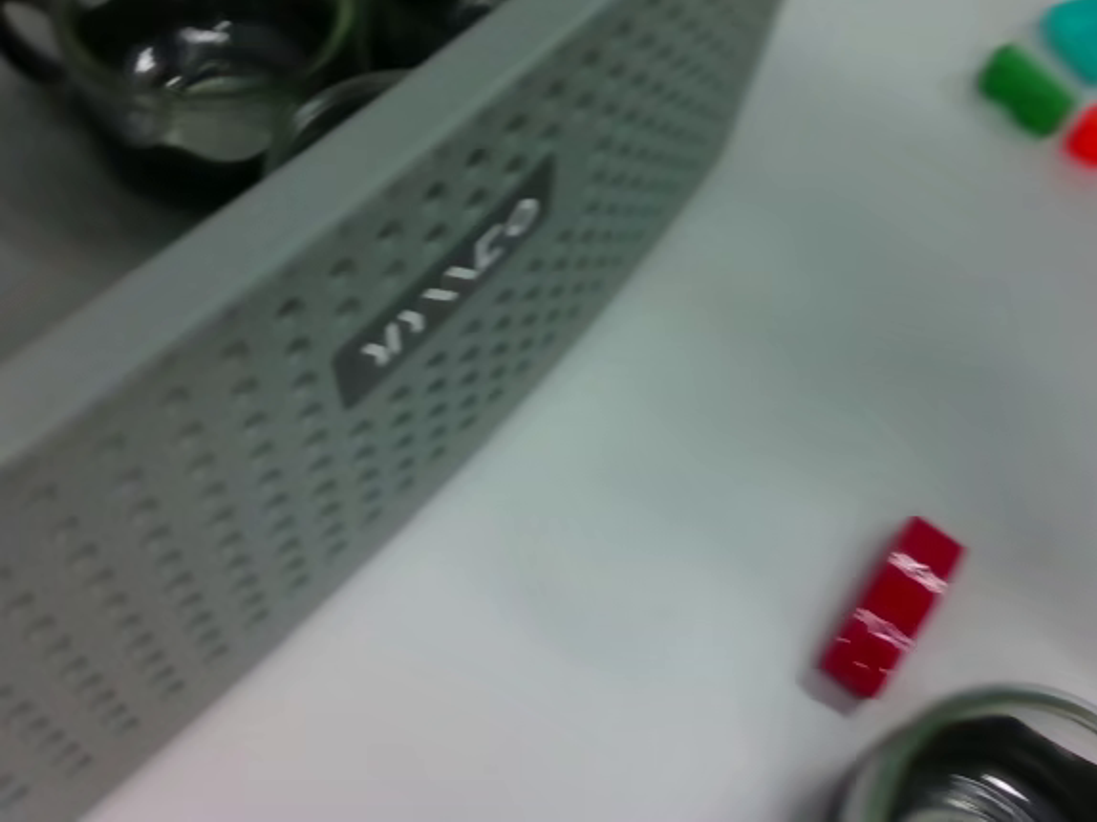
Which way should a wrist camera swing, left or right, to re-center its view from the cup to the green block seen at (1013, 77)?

right

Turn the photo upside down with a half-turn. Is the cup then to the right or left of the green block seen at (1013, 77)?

right

